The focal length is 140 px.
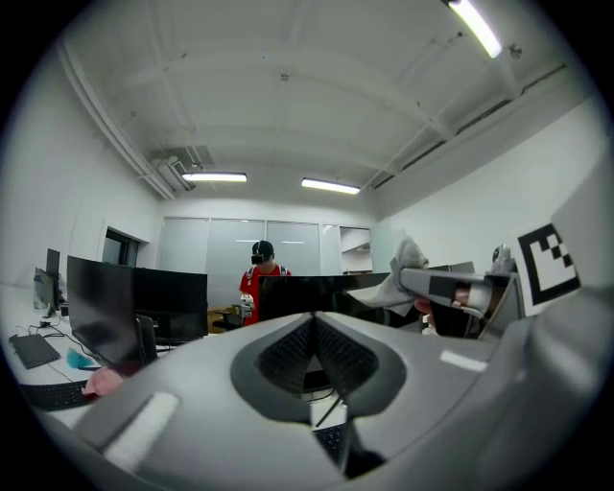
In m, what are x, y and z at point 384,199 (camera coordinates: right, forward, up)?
(2.037, 3.595, 1.181)

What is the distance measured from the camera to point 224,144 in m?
2.057

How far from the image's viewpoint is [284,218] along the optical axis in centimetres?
307.1

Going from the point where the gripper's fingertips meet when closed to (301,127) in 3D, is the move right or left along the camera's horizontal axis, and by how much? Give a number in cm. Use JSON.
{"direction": "left", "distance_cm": 14.1}

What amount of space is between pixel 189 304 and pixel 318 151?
9.341 feet

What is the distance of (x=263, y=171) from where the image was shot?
316.6 centimetres

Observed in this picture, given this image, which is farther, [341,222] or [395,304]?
[341,222]

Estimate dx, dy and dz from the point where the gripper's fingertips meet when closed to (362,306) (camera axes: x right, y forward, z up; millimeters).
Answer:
(158, 308, -146)

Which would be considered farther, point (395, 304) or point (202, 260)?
point (202, 260)

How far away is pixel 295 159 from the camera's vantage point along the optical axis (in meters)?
2.923

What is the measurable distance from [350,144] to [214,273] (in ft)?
12.066

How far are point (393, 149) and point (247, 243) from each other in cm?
363.7

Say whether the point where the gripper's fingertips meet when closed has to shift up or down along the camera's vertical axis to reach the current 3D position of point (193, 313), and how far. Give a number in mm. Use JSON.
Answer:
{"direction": "down", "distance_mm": 345}

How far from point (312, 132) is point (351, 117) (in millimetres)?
739

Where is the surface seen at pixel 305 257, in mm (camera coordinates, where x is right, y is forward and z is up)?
(-81, 3009, -301)

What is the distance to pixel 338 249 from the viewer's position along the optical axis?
127.68 inches

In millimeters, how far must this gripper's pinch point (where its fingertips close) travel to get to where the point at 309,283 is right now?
284

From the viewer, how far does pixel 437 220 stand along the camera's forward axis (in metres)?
2.108

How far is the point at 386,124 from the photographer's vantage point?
191.7 cm

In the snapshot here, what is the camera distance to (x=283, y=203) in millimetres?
3138

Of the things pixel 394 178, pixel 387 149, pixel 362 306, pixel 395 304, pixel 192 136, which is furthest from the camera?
pixel 394 178

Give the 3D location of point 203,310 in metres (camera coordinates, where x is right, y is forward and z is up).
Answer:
(-0.609, 0.681, -0.388)

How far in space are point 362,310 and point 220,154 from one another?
3.646m

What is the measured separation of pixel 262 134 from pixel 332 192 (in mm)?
2093

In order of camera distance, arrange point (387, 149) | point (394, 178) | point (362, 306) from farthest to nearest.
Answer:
point (394, 178) → point (387, 149) → point (362, 306)

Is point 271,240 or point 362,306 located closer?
point 362,306

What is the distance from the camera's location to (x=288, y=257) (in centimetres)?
291.7
